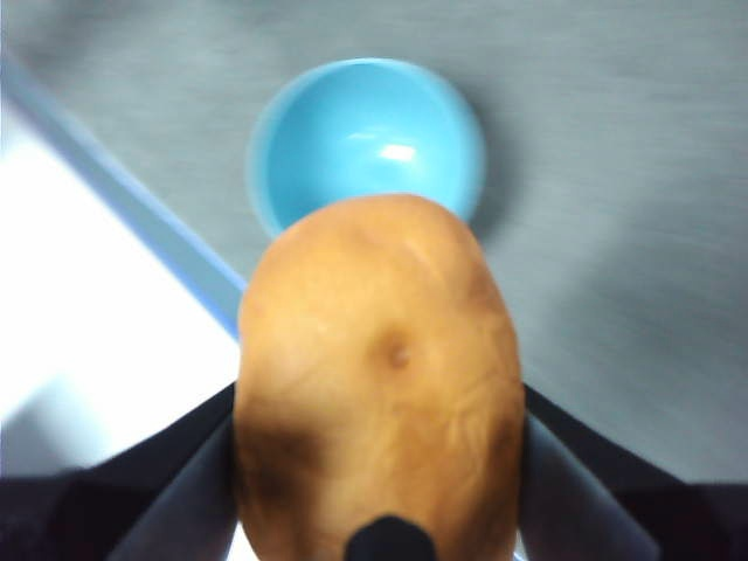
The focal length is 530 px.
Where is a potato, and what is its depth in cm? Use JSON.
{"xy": [376, 387], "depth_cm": 8.5}
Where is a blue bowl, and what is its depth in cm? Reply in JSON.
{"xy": [365, 140], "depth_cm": 33.0}
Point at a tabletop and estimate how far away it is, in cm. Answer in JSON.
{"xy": [620, 175], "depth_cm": 30.9}
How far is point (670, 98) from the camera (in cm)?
30.9
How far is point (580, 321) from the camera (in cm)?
30.1
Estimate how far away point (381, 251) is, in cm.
9.3
